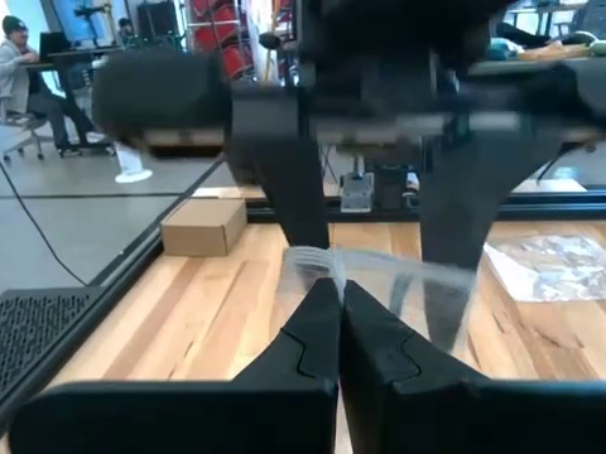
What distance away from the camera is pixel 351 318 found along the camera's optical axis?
8.0 cm

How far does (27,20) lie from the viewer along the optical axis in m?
3.604

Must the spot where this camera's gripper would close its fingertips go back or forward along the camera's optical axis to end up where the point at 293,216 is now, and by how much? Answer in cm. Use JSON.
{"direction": "forward", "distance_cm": 3.0}

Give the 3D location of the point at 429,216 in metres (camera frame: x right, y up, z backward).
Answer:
(0.049, 0.004, -0.158)

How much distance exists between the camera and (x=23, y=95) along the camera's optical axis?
143.21 inches

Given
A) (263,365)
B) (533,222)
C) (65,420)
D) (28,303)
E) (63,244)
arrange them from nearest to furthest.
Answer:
(65,420)
(263,365)
(533,222)
(28,303)
(63,244)

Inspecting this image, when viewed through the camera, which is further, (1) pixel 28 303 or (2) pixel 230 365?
(1) pixel 28 303

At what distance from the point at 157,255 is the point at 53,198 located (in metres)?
2.967

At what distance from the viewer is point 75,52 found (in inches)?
138.22

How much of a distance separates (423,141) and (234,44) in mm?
3747

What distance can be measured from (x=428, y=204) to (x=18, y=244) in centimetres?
288.2

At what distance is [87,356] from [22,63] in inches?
162.07

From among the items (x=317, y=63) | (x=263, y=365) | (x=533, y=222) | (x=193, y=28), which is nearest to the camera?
(x=263, y=365)

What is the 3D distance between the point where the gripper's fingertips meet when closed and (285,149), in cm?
5.4

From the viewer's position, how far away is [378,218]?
685mm

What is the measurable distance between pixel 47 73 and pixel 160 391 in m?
4.436

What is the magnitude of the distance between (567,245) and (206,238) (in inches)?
20.46

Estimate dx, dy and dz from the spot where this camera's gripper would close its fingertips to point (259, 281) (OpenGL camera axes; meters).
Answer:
(-0.068, -0.054, -0.444)

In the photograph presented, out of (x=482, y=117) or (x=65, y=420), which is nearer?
(x=65, y=420)

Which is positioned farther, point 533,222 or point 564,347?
point 533,222

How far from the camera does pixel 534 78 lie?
14.6cm

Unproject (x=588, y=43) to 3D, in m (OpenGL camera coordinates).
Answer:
(0.684, 0.439, -0.979)

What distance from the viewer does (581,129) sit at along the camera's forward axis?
0.142 metres

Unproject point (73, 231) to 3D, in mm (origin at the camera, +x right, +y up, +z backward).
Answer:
(-1426, -28, -2515)

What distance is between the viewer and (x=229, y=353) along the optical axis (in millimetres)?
431

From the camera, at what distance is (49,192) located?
10.548ft

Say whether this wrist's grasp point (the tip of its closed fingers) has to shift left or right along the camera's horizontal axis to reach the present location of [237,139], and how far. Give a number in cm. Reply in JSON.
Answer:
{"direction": "left", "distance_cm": 3.0}
